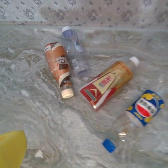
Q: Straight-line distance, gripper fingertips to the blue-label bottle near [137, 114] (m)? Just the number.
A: 0.257
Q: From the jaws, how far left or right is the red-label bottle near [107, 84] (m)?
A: 0.027 to the right
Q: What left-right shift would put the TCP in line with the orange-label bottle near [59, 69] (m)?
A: 0.103 to the left
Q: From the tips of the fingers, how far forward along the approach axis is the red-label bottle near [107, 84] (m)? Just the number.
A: 0.252
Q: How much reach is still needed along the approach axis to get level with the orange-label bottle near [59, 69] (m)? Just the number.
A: 0.310
